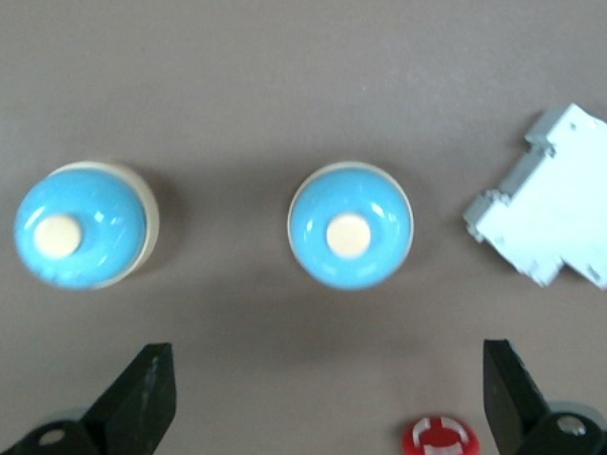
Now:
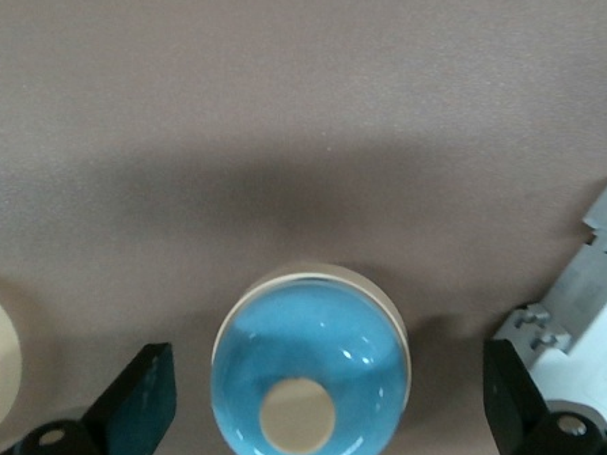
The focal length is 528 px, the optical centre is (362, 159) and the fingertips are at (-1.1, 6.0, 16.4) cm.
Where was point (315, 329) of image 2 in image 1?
[358, 191]
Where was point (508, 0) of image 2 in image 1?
out of view
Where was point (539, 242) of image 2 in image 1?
[497, 151]
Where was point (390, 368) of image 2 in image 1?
[401, 215]
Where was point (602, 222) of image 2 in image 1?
[533, 135]
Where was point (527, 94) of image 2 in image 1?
[491, 56]
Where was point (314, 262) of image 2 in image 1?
[354, 160]
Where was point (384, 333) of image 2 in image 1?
[398, 197]
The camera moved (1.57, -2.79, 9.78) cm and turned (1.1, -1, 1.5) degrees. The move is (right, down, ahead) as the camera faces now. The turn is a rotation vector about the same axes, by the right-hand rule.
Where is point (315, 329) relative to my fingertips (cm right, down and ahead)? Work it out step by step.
Same point in image 1: (358, 191)
Lens distortion: small
Without the rotation = (358, 191) rotated by (-1.1, 1, -1.5) degrees = (368, 201)
Parallax in y = 201 − 329 = -128 px
Pixels from centre = 201 − 159 = 42 px
Depth = (focal length × move down − pixels from centre × move ahead) / parallax = (528 × (-2.79) − 42 × 9.78) / (-128) = (-1473.12 − 410.76) / (-128) = -1883.88 / (-128) = 14.7 cm
Right of the camera = (x − centre x) × depth / focal length = (315 − 362) × 14.7 / 528 = -1.3 cm
Down from the camera = (y − centre y) × depth / focal length = (329 − 159) × 14.7 / 528 = 4.7 cm
From the fingertips = (right, down, depth) − fingertips = (-1.3, 4.7, 14.7) − (-1.1, 6.0, 16.4) = (-0.2, -1.3, -1.7) cm
Would closing now pinch that exact spot? maybe
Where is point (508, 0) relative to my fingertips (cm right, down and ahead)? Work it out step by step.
Same point in image 1: out of view, so can't triangulate
Estimated depth ≈ 16.9 cm
Right of the camera = (x − centre x) × depth / focal length = (508 − 362) × 16.9 / 528 = 4.7 cm
Down from the camera = (y − centre y) × depth / focal length = (0 − 159) × 16.9 / 528 = -5.1 cm
From the fingertips = (right, down, depth) − fingertips = (4.7, -5.1, 16.9) − (-1.1, 6.0, 16.4) = (5.8, -11.1, 0.5) cm
Would closing now pinch that exact spot? no
